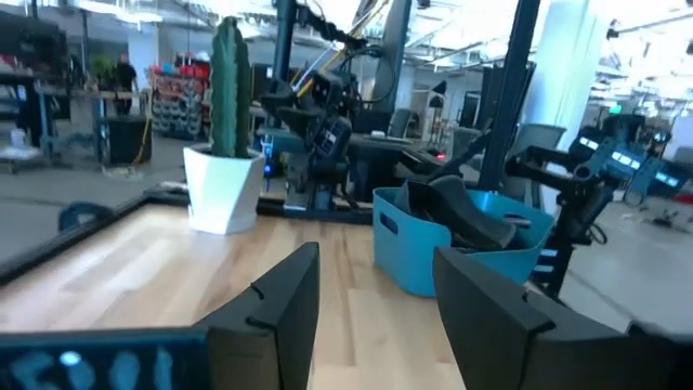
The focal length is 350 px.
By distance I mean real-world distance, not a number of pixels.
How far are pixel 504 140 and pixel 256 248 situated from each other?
536 millimetres

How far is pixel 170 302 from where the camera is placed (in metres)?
0.406

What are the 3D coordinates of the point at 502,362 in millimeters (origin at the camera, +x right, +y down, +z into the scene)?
(30, 32, 69)

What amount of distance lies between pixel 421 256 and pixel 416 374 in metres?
0.163

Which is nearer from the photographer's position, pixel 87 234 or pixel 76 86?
pixel 87 234

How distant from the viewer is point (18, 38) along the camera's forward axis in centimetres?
273.4

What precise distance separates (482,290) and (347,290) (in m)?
0.422

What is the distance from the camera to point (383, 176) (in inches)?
44.62

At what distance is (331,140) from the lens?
720mm

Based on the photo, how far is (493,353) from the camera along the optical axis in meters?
0.072

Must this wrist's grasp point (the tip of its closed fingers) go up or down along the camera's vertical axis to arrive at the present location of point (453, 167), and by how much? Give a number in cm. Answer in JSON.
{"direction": "up", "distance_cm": 8.6}

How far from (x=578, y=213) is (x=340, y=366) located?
70.4 cm

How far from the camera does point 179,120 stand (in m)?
4.710

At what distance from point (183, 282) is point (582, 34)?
428.2cm

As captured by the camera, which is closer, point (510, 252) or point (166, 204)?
point (510, 252)

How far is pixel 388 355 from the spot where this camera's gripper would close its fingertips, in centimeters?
29.6

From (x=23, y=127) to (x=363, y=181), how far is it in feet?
11.789

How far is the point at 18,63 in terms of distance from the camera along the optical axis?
9.106 ft

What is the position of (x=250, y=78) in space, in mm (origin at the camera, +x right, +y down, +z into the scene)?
(-182, -220, 644)

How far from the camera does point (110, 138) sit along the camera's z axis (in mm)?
3229

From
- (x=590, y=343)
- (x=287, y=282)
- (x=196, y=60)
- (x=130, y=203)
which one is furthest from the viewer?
(x=196, y=60)

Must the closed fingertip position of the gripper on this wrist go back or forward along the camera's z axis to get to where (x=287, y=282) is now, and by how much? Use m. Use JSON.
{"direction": "back", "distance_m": 0.032}

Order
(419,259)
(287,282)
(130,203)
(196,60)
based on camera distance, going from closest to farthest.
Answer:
(287,282) → (419,259) → (130,203) → (196,60)

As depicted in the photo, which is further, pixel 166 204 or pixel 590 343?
pixel 166 204

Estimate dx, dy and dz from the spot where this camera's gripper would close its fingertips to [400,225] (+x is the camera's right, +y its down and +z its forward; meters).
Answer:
(0.061, 0.020, 0.383)

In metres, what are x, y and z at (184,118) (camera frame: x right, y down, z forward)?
(-2.230, -1.077, 4.718)

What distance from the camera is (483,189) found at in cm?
76.0
